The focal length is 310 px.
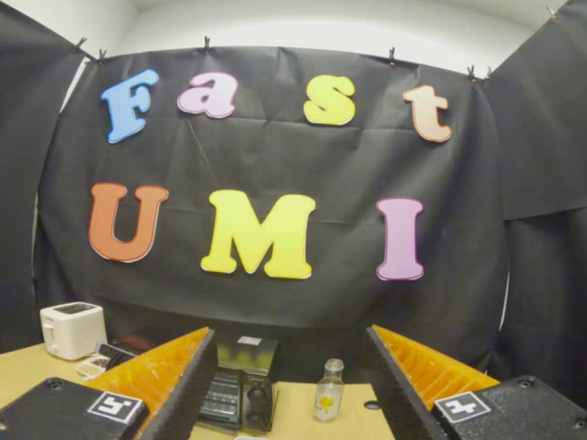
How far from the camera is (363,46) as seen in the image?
1.129m

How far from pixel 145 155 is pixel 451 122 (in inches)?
46.72

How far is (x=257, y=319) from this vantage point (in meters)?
0.896

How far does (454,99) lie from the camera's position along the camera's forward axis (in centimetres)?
103.5

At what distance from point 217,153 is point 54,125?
27.77 inches

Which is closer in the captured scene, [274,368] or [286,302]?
[274,368]

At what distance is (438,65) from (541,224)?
3.128 ft

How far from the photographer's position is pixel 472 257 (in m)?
0.921

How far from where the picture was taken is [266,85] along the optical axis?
102.9 centimetres

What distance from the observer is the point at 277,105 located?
1022mm

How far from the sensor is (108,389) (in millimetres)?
72

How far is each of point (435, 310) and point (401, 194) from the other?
0.471 m

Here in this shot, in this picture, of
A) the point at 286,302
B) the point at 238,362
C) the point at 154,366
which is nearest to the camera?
the point at 154,366

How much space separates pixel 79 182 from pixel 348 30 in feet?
5.293

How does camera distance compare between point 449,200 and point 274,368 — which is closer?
point 274,368

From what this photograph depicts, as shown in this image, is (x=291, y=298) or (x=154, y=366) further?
(x=291, y=298)

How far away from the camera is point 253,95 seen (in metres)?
1.025

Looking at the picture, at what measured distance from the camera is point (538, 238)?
73.5 cm

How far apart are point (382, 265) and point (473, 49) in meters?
1.670

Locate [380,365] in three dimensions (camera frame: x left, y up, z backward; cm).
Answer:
(-3.9, -7.4, -11.6)

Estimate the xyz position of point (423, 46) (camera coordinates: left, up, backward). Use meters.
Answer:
(-0.761, 1.126, -1.320)

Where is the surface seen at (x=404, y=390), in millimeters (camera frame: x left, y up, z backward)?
(-40, -69, -85)

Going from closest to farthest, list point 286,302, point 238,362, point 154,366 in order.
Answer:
point 154,366
point 238,362
point 286,302
